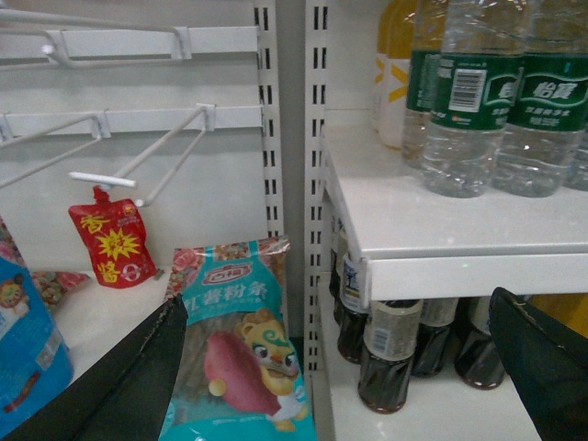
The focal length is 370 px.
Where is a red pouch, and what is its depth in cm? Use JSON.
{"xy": [111, 229], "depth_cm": 56.4}
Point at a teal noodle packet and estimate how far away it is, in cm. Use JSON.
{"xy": [240, 390], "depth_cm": 38.4}
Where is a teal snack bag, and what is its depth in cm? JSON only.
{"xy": [35, 367], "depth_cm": 40.4}
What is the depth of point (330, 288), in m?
0.671
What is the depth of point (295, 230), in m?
0.676
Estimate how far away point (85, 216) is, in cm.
54.1
